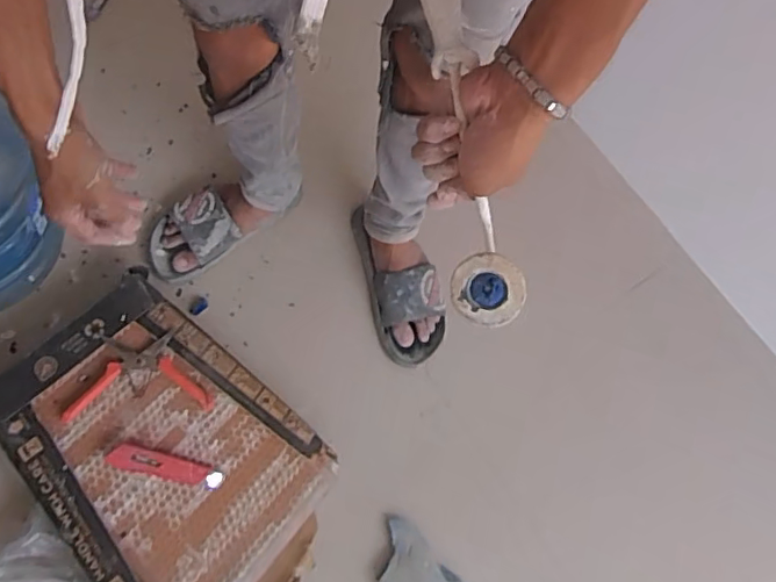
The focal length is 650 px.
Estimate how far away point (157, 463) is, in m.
0.831
